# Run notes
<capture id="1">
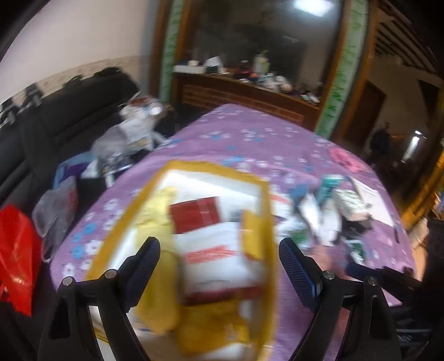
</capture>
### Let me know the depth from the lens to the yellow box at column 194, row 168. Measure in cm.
30.5 cm

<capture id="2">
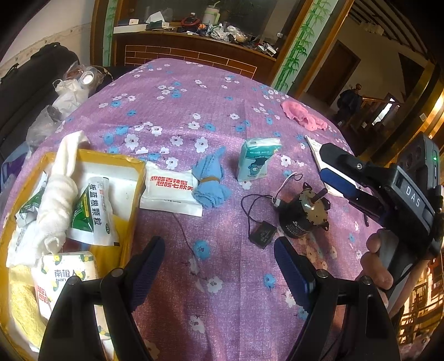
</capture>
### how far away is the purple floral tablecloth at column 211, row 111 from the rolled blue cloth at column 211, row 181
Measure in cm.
22.3 cm

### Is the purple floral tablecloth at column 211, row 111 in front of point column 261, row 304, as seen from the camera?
no

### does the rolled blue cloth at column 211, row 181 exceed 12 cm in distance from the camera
yes

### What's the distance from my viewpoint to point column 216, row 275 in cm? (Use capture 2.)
17.7 cm

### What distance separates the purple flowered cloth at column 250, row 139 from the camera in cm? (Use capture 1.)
50.4 cm

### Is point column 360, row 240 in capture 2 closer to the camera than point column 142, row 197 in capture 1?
no

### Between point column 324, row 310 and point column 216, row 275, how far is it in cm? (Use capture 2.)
14.8 cm

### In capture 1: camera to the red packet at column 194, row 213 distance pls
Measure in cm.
23.3 cm

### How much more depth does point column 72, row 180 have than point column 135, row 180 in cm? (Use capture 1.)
28.2 cm

